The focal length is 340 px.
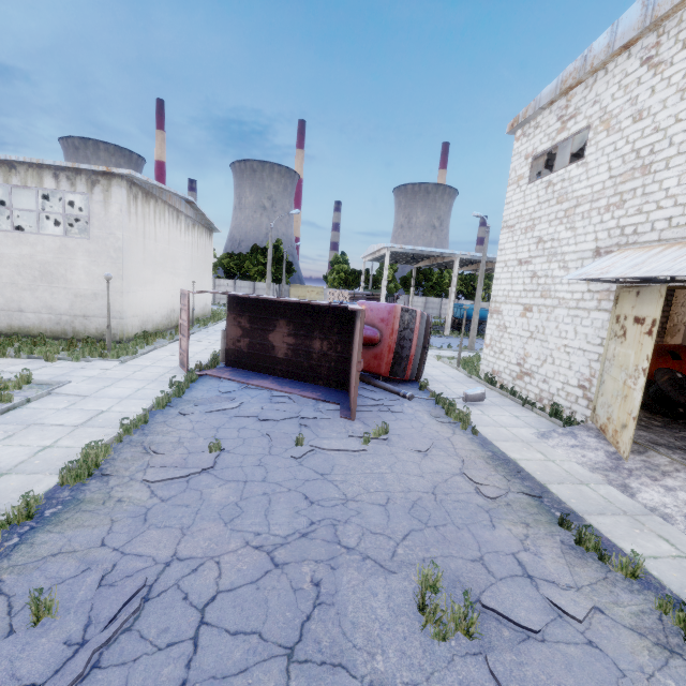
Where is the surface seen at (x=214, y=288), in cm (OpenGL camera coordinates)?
(-1815, 767, -4859)

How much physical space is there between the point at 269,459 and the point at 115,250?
14716 millimetres

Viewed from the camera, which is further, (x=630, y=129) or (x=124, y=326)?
(x=124, y=326)

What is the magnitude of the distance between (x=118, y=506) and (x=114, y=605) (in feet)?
6.30

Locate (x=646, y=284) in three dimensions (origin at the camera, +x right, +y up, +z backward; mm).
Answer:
(7745, 1489, -8742)

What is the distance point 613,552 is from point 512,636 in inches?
88.9

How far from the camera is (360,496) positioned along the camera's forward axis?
6094 millimetres

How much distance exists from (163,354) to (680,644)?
17.1 m

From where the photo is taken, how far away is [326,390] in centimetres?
1184

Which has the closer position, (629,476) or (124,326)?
(629,476)

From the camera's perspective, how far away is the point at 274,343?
42.6ft

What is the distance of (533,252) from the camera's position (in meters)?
13.2

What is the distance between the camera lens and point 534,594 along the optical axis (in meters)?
4.34

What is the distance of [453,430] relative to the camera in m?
9.59

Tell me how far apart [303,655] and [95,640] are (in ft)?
6.65

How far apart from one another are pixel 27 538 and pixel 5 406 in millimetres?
5491

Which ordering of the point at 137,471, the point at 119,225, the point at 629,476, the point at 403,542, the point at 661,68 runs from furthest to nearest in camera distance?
the point at 119,225 → the point at 661,68 → the point at 629,476 → the point at 137,471 → the point at 403,542

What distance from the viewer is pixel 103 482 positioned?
5.85 m

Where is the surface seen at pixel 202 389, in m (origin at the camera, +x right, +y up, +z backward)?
(-4.61, -1.52, -11.21)

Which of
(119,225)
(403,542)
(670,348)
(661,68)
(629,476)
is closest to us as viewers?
(403,542)

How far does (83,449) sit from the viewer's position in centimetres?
627

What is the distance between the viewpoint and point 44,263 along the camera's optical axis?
631 inches

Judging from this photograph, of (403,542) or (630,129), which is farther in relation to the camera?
(630,129)
